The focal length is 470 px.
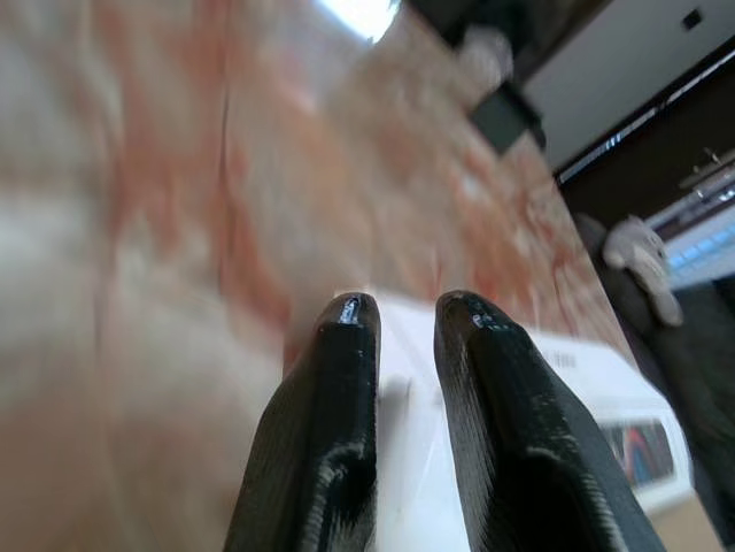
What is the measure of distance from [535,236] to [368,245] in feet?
0.946

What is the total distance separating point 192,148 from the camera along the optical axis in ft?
0.658

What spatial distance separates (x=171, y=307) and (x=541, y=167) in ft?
2.191

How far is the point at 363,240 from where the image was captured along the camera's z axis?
25.5 cm

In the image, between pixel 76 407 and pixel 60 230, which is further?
pixel 60 230

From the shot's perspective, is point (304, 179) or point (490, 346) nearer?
point (490, 346)

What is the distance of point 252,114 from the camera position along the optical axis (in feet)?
0.805

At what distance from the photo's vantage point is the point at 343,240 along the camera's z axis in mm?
242

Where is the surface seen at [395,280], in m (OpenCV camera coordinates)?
(0.014, 0.003, 0.256)

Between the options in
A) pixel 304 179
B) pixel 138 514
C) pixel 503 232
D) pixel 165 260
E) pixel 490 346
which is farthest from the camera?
pixel 503 232

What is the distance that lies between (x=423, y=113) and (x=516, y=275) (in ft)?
0.598

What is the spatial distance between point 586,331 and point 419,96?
0.923 ft

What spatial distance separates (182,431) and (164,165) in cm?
10.8

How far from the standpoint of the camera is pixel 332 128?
300 mm

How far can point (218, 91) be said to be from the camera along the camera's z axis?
236 mm

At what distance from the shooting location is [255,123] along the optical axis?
243mm

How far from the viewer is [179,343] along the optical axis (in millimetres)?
146

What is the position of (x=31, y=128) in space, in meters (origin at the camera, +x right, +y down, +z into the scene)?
(-0.113, -0.049, 0.153)

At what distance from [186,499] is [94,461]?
0.025 m

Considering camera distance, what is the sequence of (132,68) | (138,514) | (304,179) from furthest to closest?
(304,179) → (132,68) → (138,514)

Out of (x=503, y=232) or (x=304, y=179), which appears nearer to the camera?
(x=304, y=179)

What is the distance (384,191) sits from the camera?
0.992 feet

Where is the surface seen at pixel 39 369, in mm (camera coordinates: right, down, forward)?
(-82, 24, 114)
